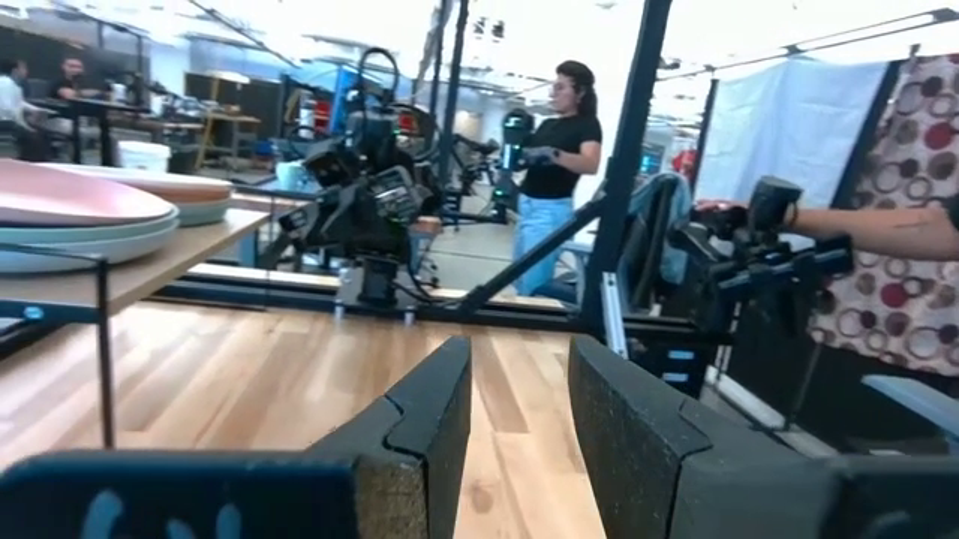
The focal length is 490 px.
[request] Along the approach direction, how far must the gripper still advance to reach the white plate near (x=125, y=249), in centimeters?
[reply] 25.4
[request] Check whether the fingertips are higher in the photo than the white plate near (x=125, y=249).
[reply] no
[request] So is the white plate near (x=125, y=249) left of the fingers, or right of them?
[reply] left
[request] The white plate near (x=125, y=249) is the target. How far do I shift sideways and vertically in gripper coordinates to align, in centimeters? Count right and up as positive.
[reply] [-28.5, -5.3]
